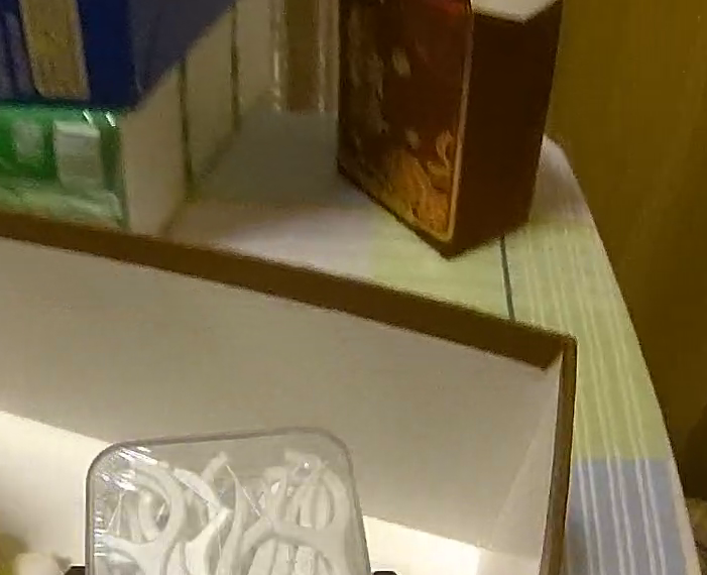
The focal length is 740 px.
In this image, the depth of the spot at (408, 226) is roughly 433 mm.
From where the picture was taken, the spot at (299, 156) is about 487 mm away.
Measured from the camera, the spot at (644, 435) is 339 mm away.
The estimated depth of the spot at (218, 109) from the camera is 460 mm.
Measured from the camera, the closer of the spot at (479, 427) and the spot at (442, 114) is the spot at (479, 427).
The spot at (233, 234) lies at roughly 422 mm from the camera.
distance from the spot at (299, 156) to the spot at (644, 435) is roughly 275 mm
